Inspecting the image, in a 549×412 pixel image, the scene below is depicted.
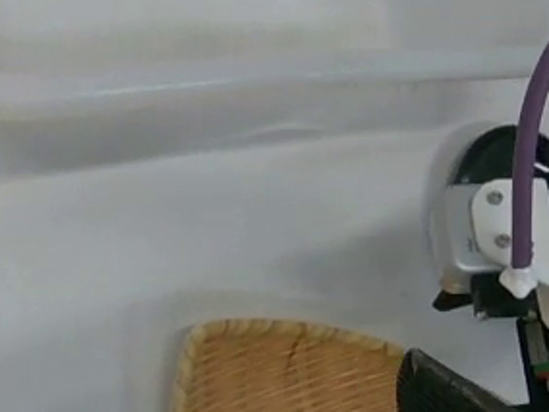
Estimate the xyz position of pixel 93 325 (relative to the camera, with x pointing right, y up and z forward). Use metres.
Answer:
(-0.104, -0.069, 0.426)

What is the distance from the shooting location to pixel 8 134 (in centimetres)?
42.5

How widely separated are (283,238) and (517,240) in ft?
0.715

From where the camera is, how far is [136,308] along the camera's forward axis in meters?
0.442

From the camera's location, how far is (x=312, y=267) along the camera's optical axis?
20.22 inches

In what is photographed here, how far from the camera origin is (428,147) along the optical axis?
1.950 feet

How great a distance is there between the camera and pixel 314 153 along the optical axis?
1.757 ft

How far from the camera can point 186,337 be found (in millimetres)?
454

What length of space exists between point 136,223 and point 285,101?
0.144 m

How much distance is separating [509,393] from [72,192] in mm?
362

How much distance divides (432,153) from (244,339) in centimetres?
23.6

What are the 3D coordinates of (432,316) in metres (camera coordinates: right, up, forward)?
(0.113, -0.081, 0.559)

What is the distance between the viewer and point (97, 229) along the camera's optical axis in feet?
1.444

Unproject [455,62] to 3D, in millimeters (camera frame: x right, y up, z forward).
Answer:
(99, 78, 441)

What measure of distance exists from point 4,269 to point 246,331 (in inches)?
5.54

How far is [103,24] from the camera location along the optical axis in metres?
0.472

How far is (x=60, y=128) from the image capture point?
442 millimetres

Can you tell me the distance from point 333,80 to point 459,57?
0.086m
